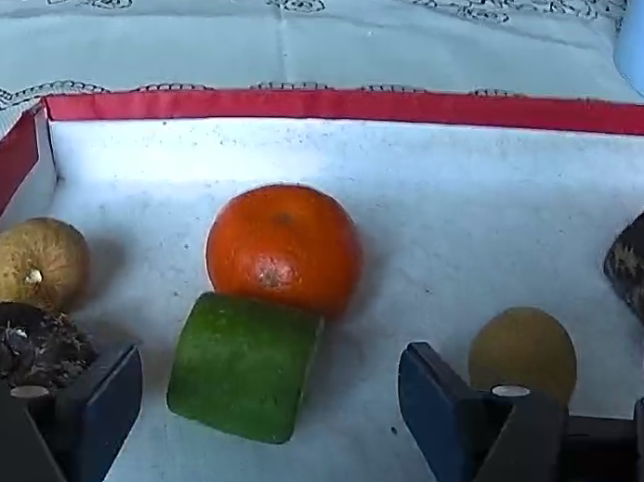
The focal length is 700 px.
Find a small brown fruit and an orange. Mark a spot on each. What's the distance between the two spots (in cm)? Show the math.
Small brown fruit: at (522, 354), depth ≈ 15.8 cm
Orange: at (283, 250), depth ≈ 17.7 cm
Difference in the image plane ≈ 6.3 cm
Depth difference = 17.7 - 15.8 = 1.9 cm
Total distance = √(difference in the image plane² + depth difference²) = √(6.3² + 1.9²) = 6.6 cm
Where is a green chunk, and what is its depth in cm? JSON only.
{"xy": [246, 379], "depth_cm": 14.8}
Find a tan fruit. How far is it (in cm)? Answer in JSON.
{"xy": [37, 261], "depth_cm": 18.0}
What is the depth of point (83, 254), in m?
0.189
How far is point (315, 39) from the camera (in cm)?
37.4
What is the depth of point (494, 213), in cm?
23.9
